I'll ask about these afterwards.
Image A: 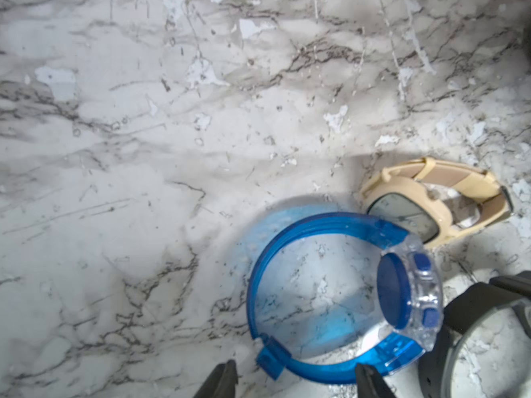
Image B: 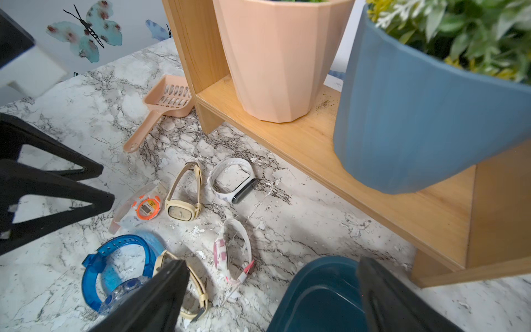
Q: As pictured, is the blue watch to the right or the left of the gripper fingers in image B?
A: left
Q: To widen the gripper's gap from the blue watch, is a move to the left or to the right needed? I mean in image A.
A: left
